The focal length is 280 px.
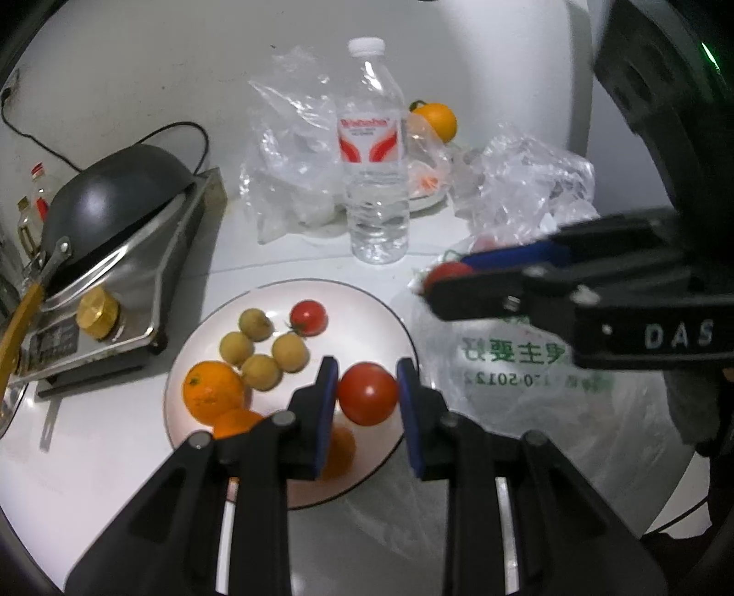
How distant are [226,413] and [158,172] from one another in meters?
0.345

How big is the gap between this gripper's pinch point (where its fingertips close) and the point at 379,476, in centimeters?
6.9

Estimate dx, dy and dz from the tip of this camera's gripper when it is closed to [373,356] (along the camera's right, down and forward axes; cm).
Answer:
(0.6, 0.8, 6.6)

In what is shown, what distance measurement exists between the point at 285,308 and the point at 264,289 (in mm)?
25

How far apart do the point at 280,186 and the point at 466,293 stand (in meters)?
0.268

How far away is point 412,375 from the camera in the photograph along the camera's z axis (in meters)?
0.106

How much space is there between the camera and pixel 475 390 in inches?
6.98

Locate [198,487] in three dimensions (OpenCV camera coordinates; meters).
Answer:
(-0.040, 0.045, 0.046)

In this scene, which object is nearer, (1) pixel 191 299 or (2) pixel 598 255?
(2) pixel 598 255

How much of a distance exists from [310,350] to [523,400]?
16.1 centimetres

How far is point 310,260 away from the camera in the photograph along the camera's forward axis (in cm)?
31.0

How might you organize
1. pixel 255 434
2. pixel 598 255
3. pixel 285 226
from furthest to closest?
pixel 285 226
pixel 598 255
pixel 255 434

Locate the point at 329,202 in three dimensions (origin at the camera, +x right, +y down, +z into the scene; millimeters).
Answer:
(-44, -116, 330)

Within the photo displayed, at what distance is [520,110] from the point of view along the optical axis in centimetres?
53.3

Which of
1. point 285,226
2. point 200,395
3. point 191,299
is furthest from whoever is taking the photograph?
point 285,226

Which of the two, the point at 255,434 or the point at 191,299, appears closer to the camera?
the point at 255,434

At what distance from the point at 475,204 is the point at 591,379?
194mm

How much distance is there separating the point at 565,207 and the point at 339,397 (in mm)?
280

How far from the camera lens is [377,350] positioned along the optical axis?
196 mm

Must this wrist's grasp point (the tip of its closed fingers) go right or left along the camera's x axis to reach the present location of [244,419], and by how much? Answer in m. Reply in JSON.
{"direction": "left", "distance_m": 0.063}

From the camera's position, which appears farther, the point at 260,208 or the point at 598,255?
the point at 260,208

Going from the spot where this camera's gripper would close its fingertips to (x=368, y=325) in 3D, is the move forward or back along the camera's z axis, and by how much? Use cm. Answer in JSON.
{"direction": "forward", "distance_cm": 7.4}

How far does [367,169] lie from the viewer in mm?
226

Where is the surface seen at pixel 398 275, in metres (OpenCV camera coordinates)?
(0.033, -0.021, 0.278)

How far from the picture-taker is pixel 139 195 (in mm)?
248

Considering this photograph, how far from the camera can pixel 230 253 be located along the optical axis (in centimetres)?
34.1

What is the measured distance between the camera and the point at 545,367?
181mm
